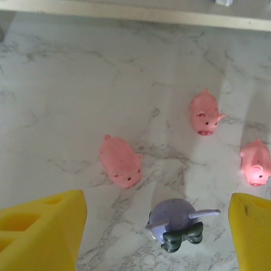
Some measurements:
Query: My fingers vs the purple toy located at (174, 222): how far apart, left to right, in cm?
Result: 1.1 centimeters right.
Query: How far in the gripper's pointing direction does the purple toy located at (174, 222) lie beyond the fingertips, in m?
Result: 0.036 meters.
